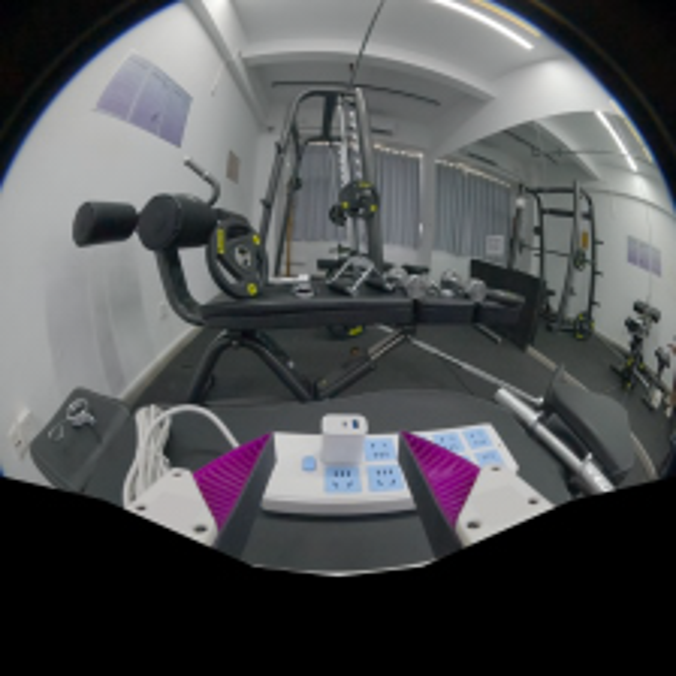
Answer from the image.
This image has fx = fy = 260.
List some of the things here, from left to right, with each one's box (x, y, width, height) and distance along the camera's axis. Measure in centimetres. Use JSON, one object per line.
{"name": "black weight bench", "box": [72, 196, 447, 208], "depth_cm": 45.7}
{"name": "white cable", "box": [124, 404, 114, 103], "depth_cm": 24.4}
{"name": "black weight plate", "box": [205, 217, 61, 82], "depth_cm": 70.7}
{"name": "white power strip", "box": [263, 435, 150, 81], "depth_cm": 23.5}
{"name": "gray curtain", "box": [293, 145, 126, 102], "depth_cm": 388.4}
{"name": "white charger", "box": [320, 413, 48, 52], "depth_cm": 24.4}
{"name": "black weight plate", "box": [326, 326, 39, 15], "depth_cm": 207.9}
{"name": "black weight plate", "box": [329, 205, 18, 21], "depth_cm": 303.9}
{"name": "black weight plate", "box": [338, 181, 42, 36], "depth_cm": 178.3}
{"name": "white power strip", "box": [413, 422, 106, 52], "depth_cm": 27.6}
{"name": "gray curtain", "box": [435, 163, 81, 100], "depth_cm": 414.1}

